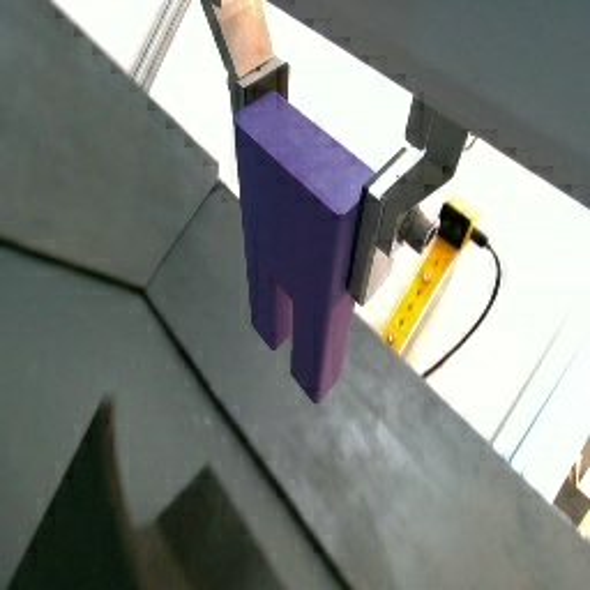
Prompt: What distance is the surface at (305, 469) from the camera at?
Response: About 13.9 inches.

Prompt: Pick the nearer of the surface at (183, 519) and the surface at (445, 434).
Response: Pretty sure it's the surface at (183, 519).

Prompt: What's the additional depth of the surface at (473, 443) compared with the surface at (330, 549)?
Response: I'd say 2.9 inches.

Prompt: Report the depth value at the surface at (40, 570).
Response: The surface at (40, 570) sits about 5.6 inches away.

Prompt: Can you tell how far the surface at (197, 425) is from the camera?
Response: Somewhere near 13.3 inches.

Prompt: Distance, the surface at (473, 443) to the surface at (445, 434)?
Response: Somewhere around 1.2 inches.

